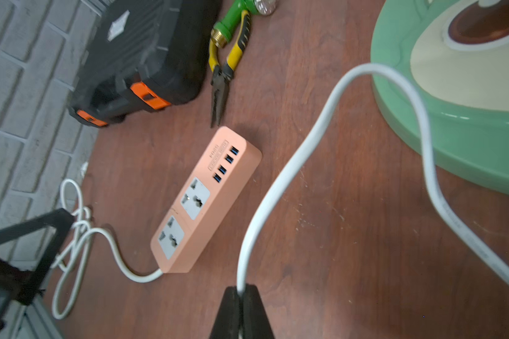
Sweeping your eyes left to right across the picture, which one do you see second, the power strip at (226, 165) or the white label at (117, 26)?
Answer:
The power strip.
If my eyes are on the power strip at (226, 165) and I'm where the camera is, should I glance left or right to spot the white label at (117, 26)?
Answer:
Left.
Suppose the lens is sharp at the distance of the white label at (117, 26). Is the power strip at (226, 165) blurry from being in front of the focus or behind the focus?
Answer:
In front of the focus.
